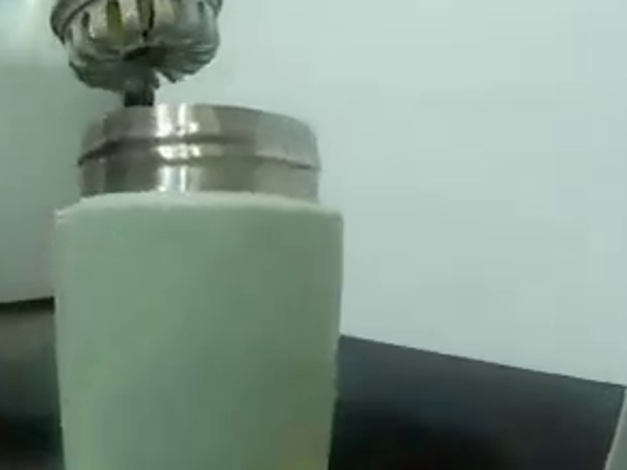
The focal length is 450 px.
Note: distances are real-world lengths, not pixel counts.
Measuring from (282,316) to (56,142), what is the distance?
79.5 cm

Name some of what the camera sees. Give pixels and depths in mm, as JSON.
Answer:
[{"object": "dark tabletop", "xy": [512, 436], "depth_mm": 293}, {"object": "ribbed strainer-like insert", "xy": [140, 24], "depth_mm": 78}]

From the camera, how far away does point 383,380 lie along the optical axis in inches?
16.68

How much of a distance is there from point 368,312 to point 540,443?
0.34 m

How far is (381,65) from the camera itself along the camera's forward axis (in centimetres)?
58.0

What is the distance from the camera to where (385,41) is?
22.63 inches

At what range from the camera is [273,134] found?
0.07m

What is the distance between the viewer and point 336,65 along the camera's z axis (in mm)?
619

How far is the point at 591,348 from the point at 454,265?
19.9 cm

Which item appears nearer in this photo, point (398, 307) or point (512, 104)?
point (512, 104)

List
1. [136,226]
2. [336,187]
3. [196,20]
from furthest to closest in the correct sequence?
[336,187], [196,20], [136,226]

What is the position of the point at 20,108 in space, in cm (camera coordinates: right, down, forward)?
(-48.5, -23.5, 63.9)

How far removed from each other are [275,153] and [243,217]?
0.047 ft

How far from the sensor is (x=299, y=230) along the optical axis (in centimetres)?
7.2

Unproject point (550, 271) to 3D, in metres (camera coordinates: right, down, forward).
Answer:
(0.275, 0.033, 0.467)

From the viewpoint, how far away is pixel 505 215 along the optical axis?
19.60 inches

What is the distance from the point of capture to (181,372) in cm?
6.2
